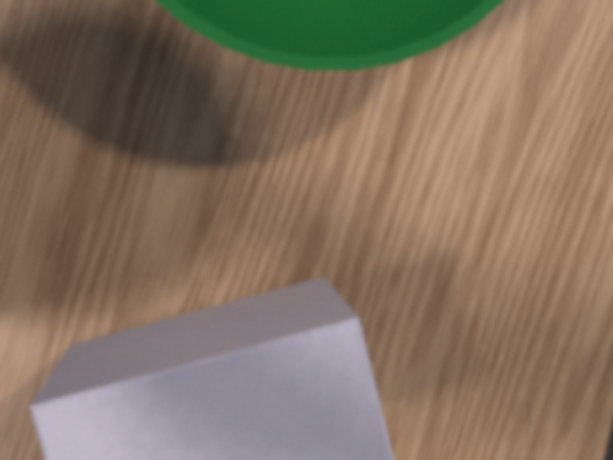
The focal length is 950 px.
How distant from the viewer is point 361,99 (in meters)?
0.241

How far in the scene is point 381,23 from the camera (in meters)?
0.221

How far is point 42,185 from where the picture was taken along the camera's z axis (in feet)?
0.770

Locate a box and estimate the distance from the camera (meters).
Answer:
(213, 429), 0.186 meters

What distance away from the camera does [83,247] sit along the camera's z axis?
237mm

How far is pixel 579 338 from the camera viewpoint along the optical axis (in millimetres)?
253
